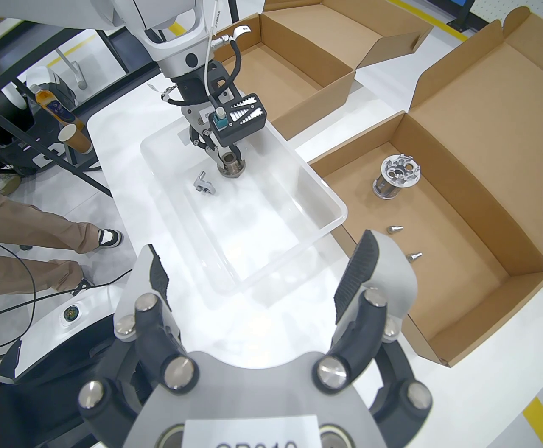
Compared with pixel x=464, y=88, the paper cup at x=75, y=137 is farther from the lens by 40.7cm.
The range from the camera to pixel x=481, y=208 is 29.0cm.
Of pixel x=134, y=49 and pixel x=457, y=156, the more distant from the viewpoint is pixel x=134, y=49.
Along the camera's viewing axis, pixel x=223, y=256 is 35.2cm out.
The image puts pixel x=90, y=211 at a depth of 117.6cm.
